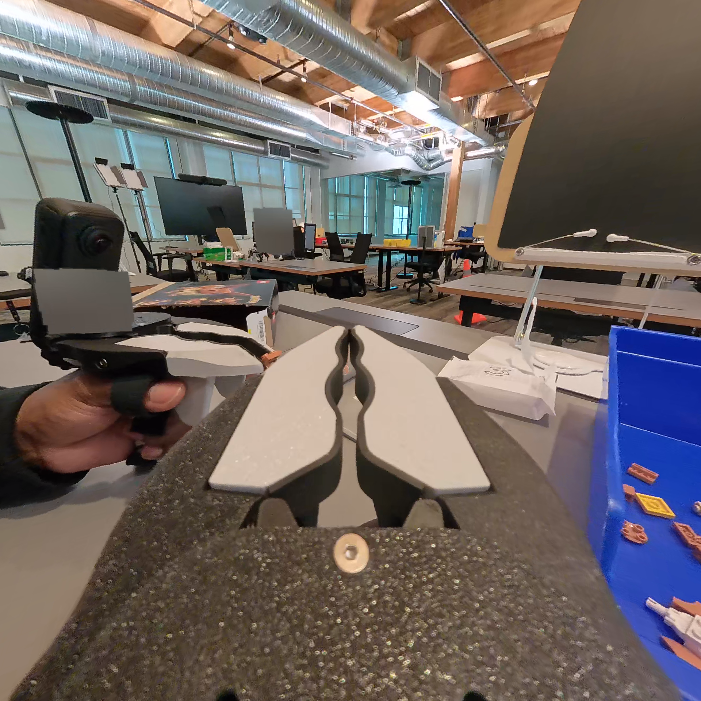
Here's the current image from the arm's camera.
**So is the surface at (x=198, y=44) further from the camera than 20 ft, would you say?
A: Yes
B: No**
B

**is the surface at (x=139, y=188) closer than 10 ft to the camera
A: No
B: Yes**
A

**Give me the range from the camera to the surface at (x=223, y=91).
A: 1.8 ft
B: 13.7 ft
C: 3.5 ft
D: 7.0 ft**
B

